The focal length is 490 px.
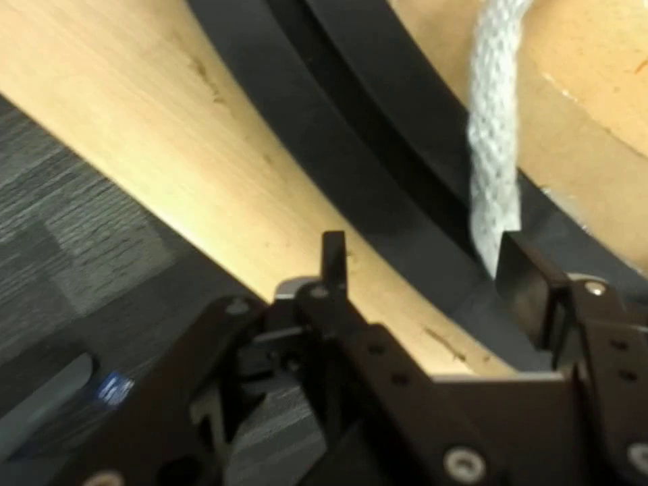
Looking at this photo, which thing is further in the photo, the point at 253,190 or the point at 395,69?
the point at 253,190

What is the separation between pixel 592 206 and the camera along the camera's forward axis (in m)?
0.22

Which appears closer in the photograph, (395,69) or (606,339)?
(606,339)

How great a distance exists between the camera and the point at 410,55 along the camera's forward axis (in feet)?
0.61

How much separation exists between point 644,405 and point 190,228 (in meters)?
0.23

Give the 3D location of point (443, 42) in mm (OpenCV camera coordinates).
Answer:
(49, -83, 200)

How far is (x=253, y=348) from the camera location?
11.3 cm

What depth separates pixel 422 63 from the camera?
18.5cm

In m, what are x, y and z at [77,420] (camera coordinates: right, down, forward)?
(-0.552, 0.400, 1.145)

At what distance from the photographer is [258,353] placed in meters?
0.11

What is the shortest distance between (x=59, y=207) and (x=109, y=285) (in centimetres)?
19.7

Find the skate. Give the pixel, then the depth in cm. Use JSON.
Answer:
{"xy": [332, 148], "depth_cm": 19.3}

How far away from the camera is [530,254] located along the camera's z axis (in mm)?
144

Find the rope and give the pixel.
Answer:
[494, 128]

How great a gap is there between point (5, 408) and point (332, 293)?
51.60 inches

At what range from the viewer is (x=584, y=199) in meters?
0.22

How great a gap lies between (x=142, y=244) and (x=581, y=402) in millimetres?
1084

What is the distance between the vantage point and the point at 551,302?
0.421 ft

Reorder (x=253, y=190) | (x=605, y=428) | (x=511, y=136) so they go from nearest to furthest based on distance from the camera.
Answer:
(x=605, y=428) → (x=511, y=136) → (x=253, y=190)
